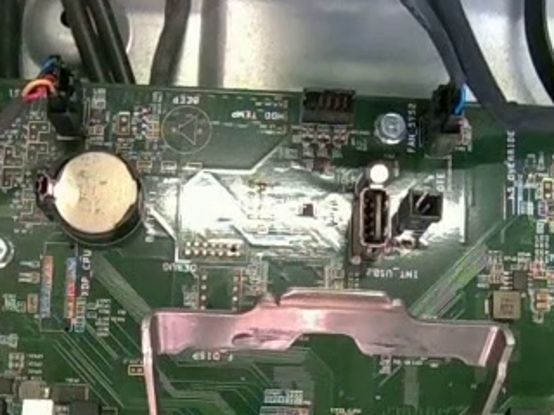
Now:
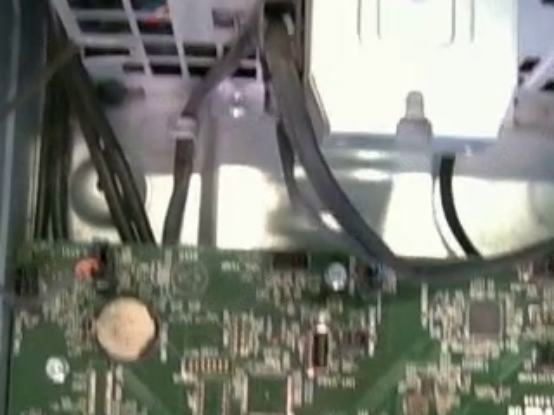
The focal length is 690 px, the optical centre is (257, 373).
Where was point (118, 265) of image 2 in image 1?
[87, 111]
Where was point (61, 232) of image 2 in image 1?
[11, 76]
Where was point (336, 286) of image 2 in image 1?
[391, 142]
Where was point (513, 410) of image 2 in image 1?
out of view
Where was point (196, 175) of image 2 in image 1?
[195, 13]
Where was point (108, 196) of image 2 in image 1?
[75, 30]
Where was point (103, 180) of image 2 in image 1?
[69, 10]
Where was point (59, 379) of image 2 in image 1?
[0, 266]
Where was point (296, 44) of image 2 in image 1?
out of view
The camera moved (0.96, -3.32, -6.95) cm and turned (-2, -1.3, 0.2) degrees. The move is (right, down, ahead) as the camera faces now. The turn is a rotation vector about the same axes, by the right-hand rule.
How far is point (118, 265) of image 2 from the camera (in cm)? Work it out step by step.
Match in image 1: (87, 111)
Lens distortion: small
With the camera's turn undone = (87, 111) rotated by (2, 1.3, -0.2) degrees = (100, 85)
Parallax in y = 85 - 265 = -180 px
Pixels from centre = 85 - 373 = -288 px
Depth = (focal length * move down - pixels from centre * move ahead) / parallax = (690 * (-3.32) - (-288) * (-6.95)) / (-180) = (-2290.8 - 2001.6) / (-180) = -4292.4 / (-180) = 23.8 cm
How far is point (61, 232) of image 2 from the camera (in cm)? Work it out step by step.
Match in image 1: (11, 76)
Lens distortion: small
With the camera's turn undone = (11, 76) rotated by (2, 1.3, -0.2) degrees = (24, 50)
Parallax in y = 50 - 232 = -182 px
Pixels from centre = 50 - 373 = -323 px
Depth = (focal length * move down - pixels from centre * move ahead) / parallax = (690 * (-3.32) - (-323) * (-6.95)) / (-182) = (-2290.8 - 2244.85) / (-182) = -4535.65 / (-182) = 24.9 cm
